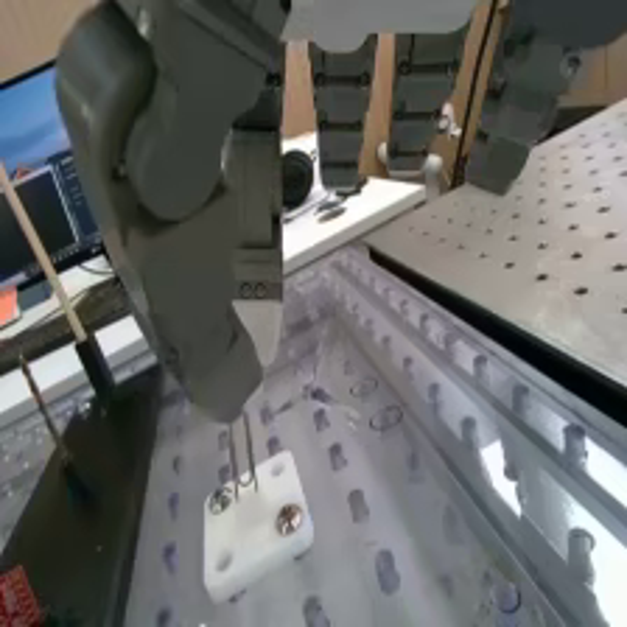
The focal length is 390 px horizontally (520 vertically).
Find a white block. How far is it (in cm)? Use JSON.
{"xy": [258, 544], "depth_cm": 13.3}
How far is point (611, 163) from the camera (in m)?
0.301
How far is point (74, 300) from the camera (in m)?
0.980
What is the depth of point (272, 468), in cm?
15.9
